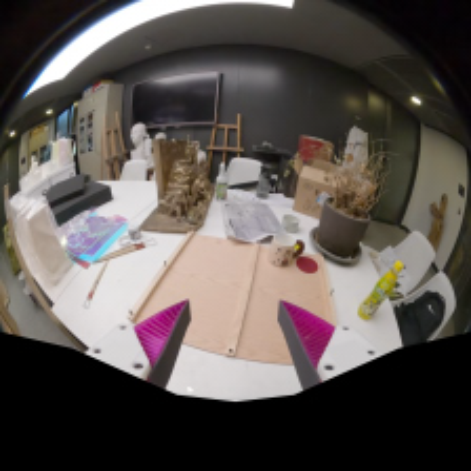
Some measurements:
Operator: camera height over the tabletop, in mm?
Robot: about 443 mm
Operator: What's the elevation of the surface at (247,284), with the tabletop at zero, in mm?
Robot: about 18 mm
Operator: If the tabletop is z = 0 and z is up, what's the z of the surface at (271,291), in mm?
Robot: about 0 mm
